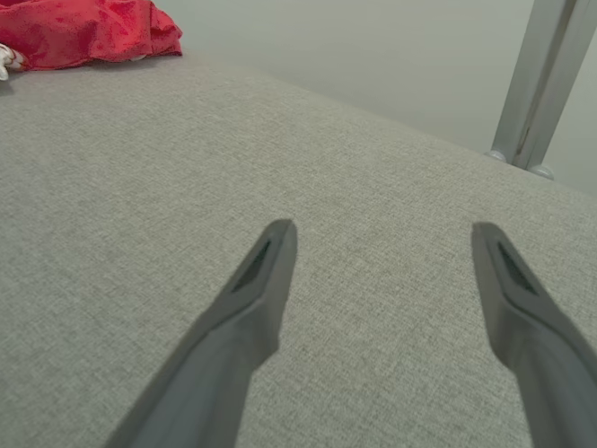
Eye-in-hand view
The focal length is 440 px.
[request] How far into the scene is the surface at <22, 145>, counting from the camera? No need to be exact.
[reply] 0.31 meters
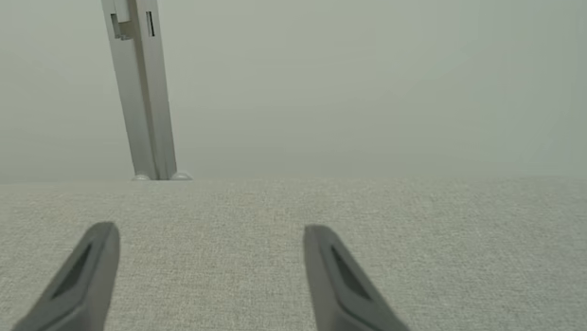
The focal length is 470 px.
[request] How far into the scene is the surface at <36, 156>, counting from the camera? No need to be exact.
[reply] 0.75 meters
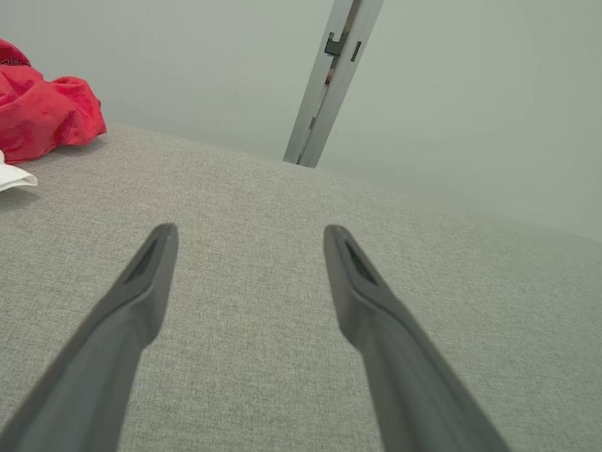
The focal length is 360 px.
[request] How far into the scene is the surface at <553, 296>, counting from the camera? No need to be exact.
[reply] 0.39 meters
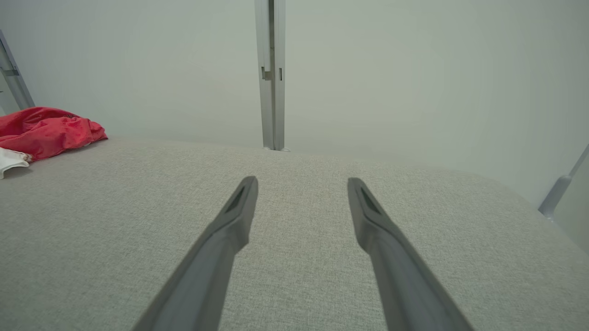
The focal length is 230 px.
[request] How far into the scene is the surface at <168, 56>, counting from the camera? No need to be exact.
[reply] 0.71 meters
